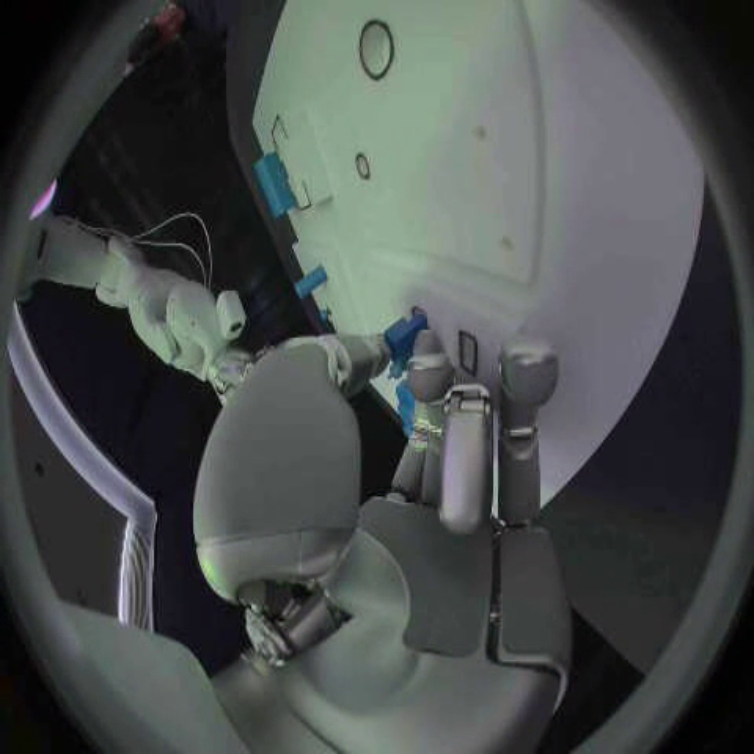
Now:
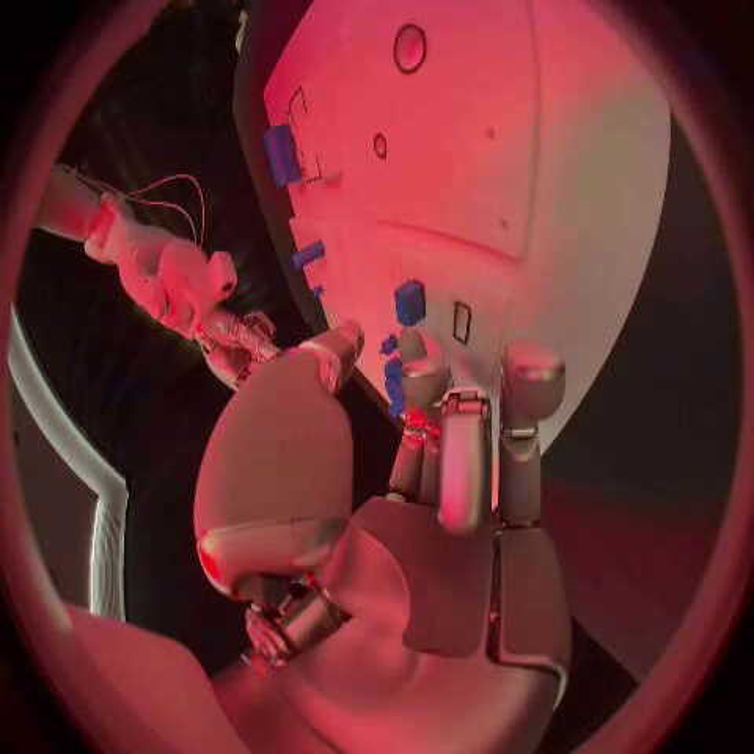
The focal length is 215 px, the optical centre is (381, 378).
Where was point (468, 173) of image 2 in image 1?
[461, 187]
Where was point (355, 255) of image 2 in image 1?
[355, 281]
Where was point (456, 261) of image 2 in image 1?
[457, 287]
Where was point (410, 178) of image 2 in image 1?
[398, 199]
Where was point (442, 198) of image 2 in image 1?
[434, 219]
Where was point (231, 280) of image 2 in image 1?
[240, 320]
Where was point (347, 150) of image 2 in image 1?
[333, 174]
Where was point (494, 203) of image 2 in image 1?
[493, 220]
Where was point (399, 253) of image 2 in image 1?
[397, 280]
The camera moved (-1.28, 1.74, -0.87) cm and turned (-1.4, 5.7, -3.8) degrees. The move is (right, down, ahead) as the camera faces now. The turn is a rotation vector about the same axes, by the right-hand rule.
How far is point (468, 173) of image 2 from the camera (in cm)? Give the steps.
Match in image 1: (461, 187)
Lens distortion: too large to triangulate
Estimated depth ≈ 7.9 cm
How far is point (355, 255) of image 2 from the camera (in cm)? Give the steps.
Match in image 1: (355, 281)
Lens distortion: too large to triangulate
Estimated depth ≈ 20.0 cm
